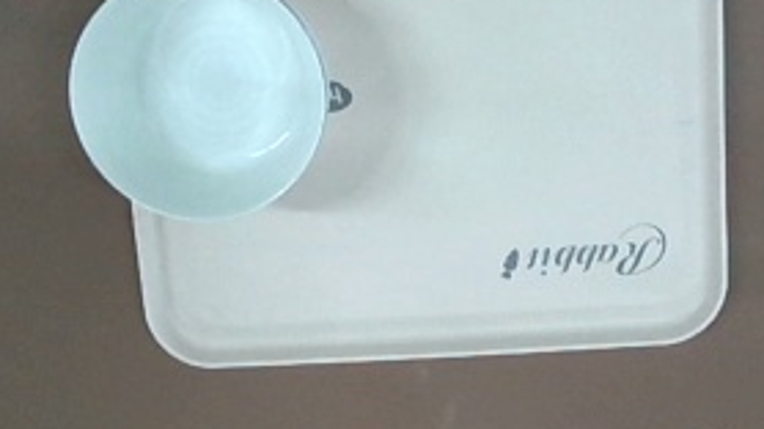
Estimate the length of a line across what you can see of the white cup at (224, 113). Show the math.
Physical span ≈ 12.1 cm
Endpoints: (93, 15), (302, 172)
Span in the image = √((302 - 93)² + (172 - 15)²) = 261 px
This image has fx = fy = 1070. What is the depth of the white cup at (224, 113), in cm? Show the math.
Depth = focal length × physical span / span in the image = 1070 × 12.1 / 261 = 49.6 cm
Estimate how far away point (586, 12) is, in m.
0.54
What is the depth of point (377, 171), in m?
0.56
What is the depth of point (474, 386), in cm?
57.8
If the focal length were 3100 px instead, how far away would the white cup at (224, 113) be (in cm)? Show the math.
Depth = focal length × physical span / span in the image = 3100 × 12.1 / 261 = 143.7 cm
